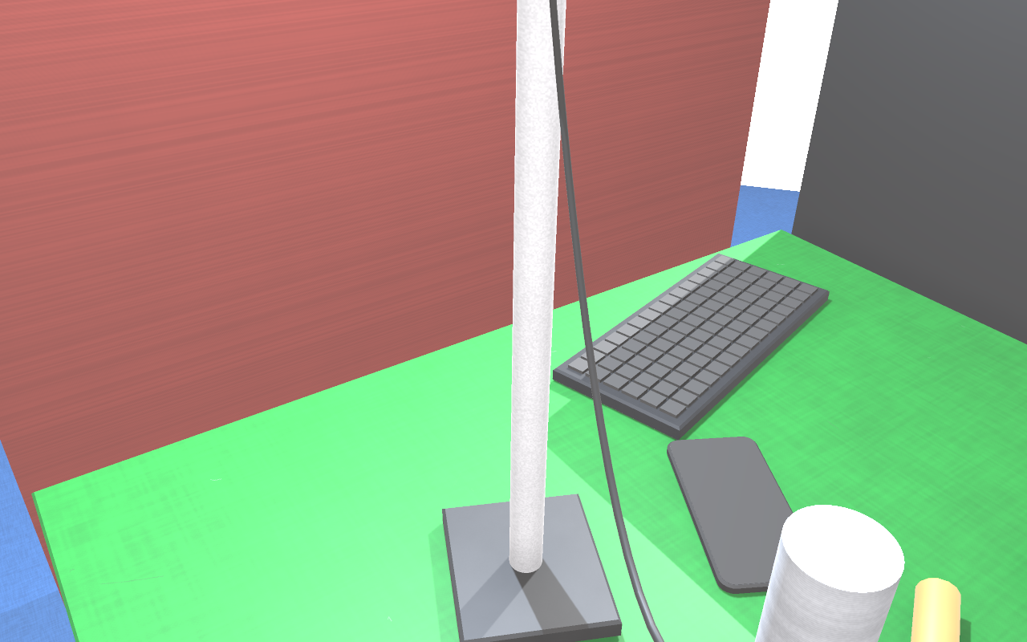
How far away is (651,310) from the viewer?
85.2 cm

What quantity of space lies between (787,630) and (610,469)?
0.548 ft

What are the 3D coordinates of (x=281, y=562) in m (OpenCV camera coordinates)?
(-0.159, 0.165, 0.590)

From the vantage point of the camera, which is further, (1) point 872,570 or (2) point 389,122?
(2) point 389,122

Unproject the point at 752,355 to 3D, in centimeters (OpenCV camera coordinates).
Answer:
(21.9, 3.1, 78.8)

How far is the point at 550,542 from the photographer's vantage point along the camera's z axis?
0.59 m

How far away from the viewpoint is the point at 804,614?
160 millimetres

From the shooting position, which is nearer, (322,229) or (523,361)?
(523,361)

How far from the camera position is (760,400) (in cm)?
75.4

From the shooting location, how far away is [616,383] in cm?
74.2

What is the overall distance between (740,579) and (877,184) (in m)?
0.57

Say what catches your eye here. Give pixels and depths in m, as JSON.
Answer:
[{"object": "keyboard", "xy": [693, 343], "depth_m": 0.799}]

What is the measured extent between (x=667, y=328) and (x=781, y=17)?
8.169ft

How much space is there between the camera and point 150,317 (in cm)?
72.4

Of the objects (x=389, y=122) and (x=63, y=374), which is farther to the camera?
(x=389, y=122)

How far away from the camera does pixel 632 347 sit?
79.1 centimetres

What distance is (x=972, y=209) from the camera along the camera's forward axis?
2.888 feet

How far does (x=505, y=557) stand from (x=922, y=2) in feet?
2.27
